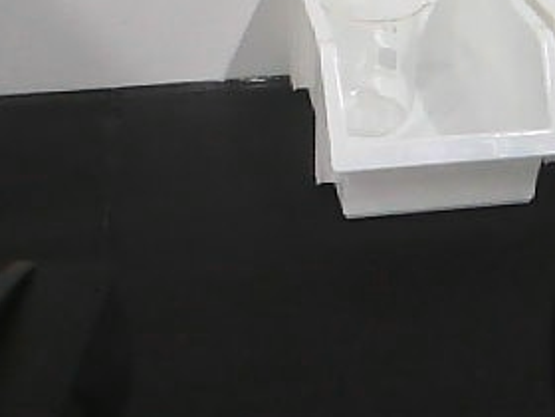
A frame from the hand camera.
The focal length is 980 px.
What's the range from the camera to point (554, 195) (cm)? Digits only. 65.6
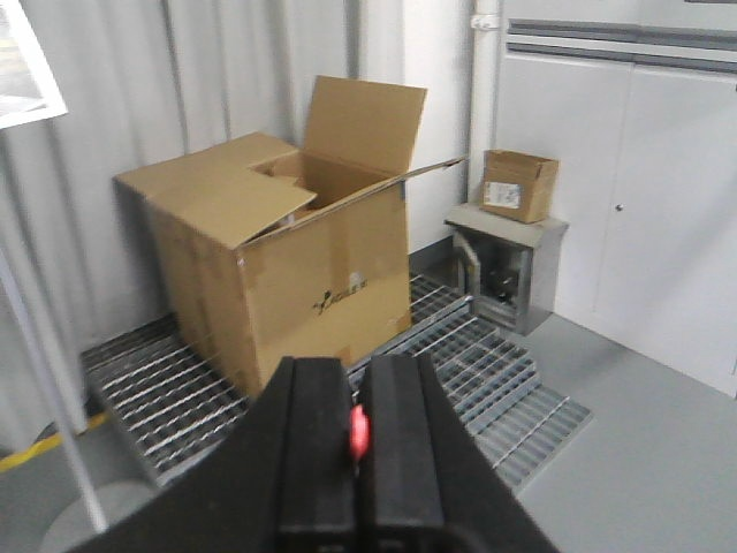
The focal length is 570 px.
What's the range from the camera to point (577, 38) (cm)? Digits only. 158.2
